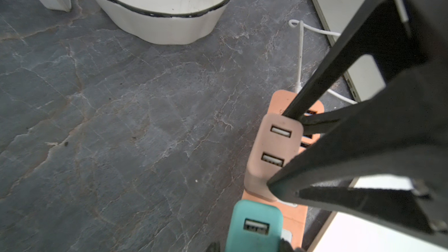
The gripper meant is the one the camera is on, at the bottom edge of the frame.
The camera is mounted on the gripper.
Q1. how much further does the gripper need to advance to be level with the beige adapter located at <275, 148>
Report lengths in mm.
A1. 32 mm

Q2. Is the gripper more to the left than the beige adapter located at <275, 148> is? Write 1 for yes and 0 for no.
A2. 1

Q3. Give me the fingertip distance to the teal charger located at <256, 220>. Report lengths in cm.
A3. 1.5 cm

